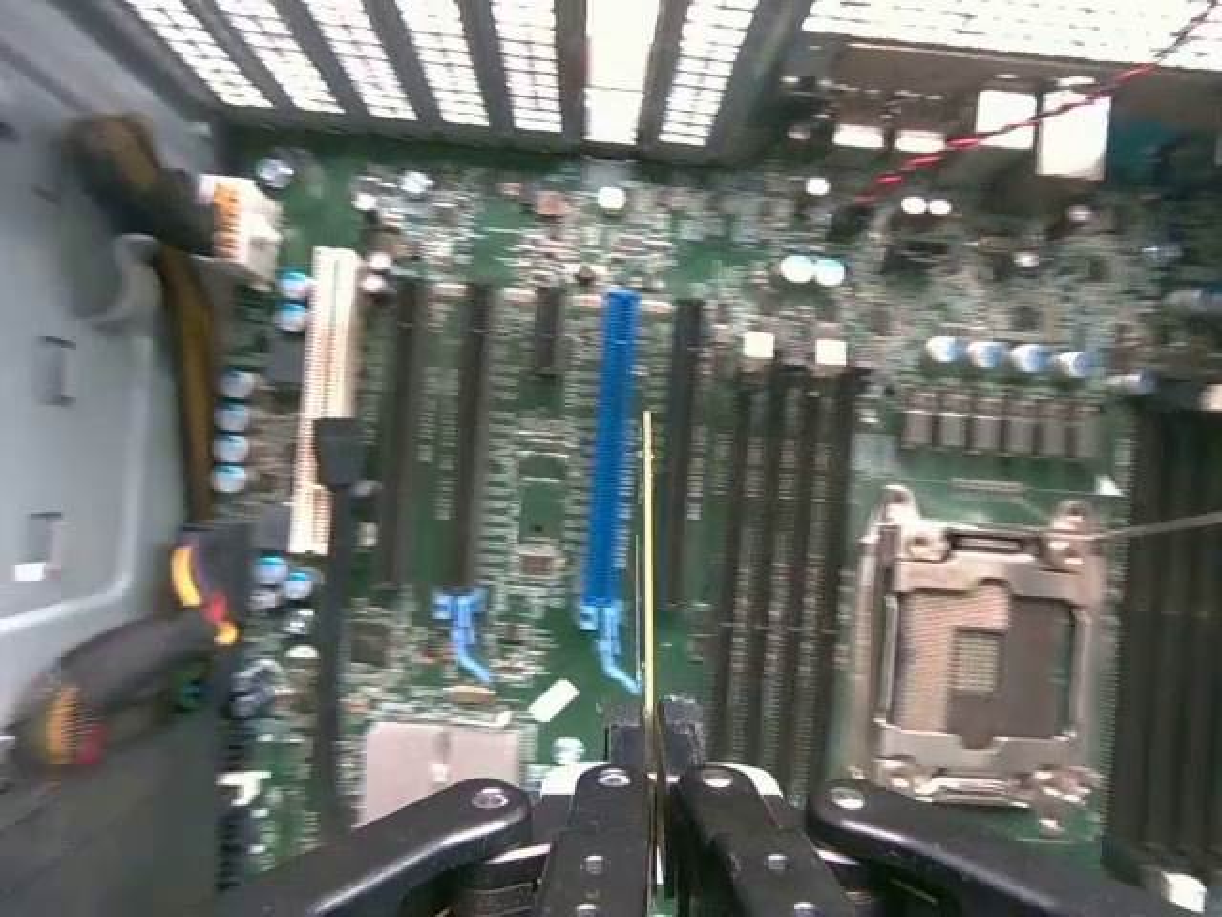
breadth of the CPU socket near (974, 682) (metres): 0.076
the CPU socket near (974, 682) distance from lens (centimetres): 22.5
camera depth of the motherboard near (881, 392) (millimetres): 227
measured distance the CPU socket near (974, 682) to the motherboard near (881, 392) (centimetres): 9.2
